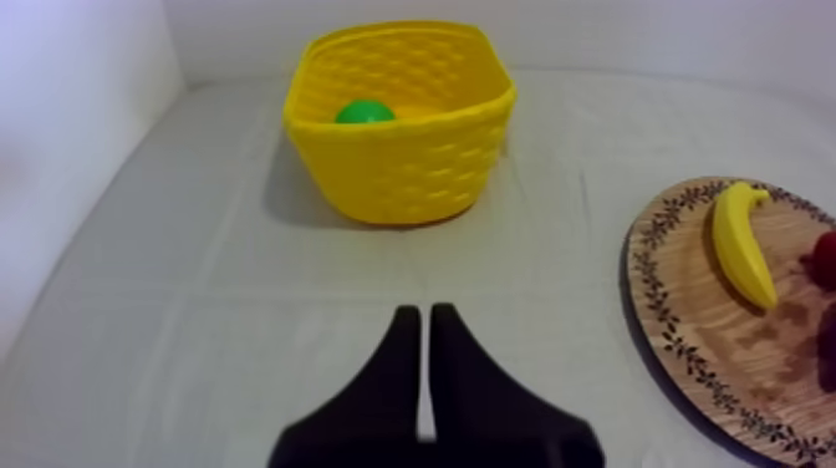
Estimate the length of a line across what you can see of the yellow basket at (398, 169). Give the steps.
Physical size ≈ 17.8 cm
Edge pixels: (285, 123), (506, 123)
Size in pixels = 506 - 285 = 221 px
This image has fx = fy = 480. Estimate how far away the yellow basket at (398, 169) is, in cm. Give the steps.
Distance from the camera = focal length × physical size / size in pixels = 480 × 17.8 / 221 = 38.7 cm
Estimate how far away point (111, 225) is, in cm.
47.3
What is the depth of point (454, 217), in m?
0.450
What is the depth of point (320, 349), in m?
0.348
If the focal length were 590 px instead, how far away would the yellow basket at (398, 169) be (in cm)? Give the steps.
Distance from the camera = focal length × physical size / size in pixels = 590 × 17.8 / 221 = 47.5 cm
